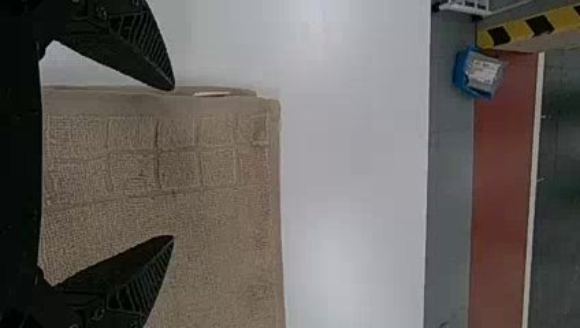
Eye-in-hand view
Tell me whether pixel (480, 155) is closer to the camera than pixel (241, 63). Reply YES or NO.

NO

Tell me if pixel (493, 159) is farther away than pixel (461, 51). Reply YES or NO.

YES

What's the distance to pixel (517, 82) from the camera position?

2.08 metres

